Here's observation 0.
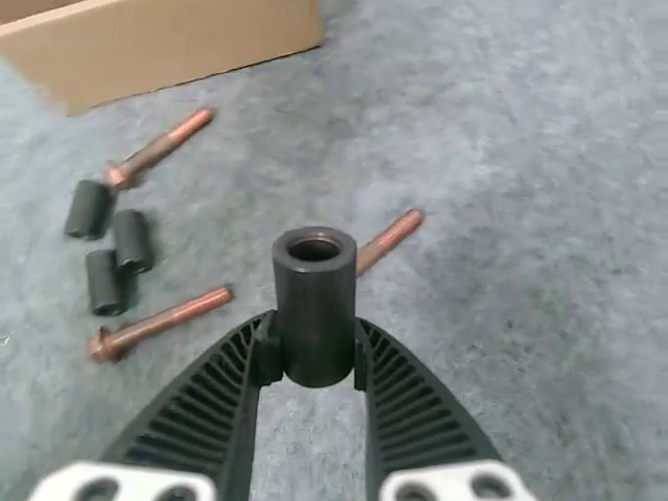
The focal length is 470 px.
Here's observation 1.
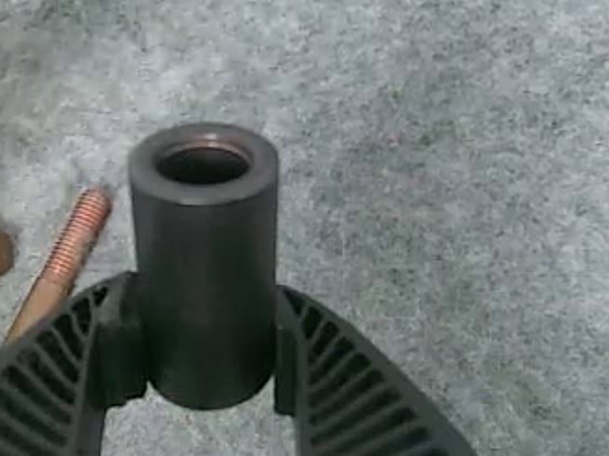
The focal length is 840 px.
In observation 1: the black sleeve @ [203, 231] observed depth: 10.8 cm
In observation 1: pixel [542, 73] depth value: 24.3 cm
